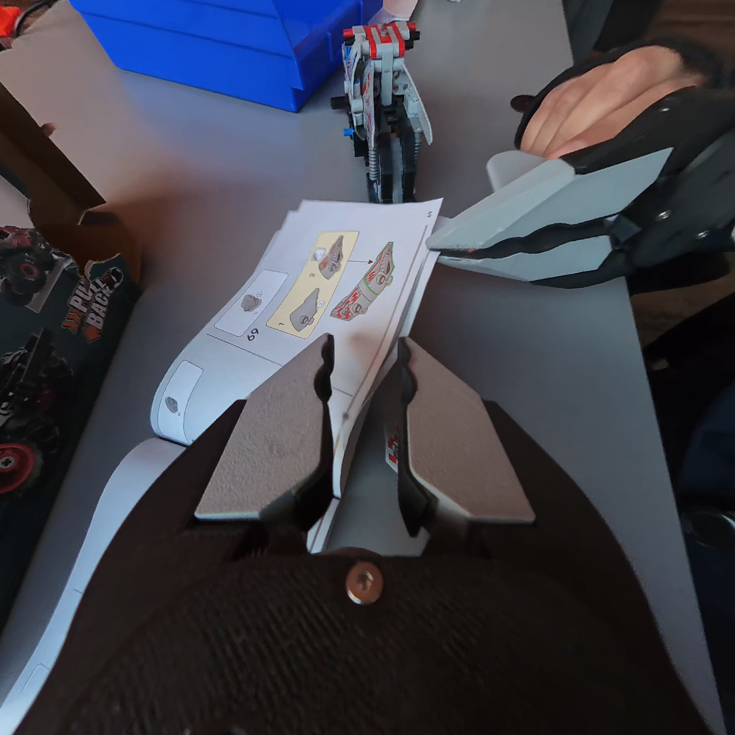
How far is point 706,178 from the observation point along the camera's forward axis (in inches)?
5.37

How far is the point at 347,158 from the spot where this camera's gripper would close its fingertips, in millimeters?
253

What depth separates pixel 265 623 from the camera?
0.149 ft

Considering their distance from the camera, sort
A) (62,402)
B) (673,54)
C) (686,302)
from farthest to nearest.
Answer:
1. (686,302)
2. (62,402)
3. (673,54)

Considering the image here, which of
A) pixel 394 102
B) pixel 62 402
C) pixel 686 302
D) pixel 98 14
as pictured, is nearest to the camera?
pixel 62 402

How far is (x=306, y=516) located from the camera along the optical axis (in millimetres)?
72

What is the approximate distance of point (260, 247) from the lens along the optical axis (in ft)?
0.880

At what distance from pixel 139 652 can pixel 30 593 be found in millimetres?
222

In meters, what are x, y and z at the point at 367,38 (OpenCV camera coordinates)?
(0.000, -0.239, 0.224)

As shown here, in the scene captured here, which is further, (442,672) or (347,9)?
(347,9)

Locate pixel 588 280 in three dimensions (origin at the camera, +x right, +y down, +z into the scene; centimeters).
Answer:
(13.1, -5.2, 18.4)

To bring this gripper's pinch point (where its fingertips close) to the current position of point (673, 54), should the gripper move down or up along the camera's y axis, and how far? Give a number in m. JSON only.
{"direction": "up", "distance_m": 0.129}

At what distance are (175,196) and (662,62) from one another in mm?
356

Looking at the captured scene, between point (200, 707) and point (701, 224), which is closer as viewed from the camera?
point (200, 707)

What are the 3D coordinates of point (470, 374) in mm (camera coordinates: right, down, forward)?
(72, 5, 217)

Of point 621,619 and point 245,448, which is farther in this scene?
point 245,448

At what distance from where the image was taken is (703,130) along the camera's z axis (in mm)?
123

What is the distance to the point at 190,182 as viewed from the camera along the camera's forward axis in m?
0.304

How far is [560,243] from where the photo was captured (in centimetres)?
15.4

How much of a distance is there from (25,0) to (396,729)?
3.811 metres

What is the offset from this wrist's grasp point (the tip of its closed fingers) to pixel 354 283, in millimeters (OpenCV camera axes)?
(-7, -32, 20)

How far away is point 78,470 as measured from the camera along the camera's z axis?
0.199 meters

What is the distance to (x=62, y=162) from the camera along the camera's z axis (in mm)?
250

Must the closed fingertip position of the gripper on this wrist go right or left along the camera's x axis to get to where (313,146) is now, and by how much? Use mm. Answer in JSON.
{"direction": "left", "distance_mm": 56}

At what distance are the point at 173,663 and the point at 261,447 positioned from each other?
0.135ft

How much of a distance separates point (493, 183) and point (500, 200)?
0.086 feet
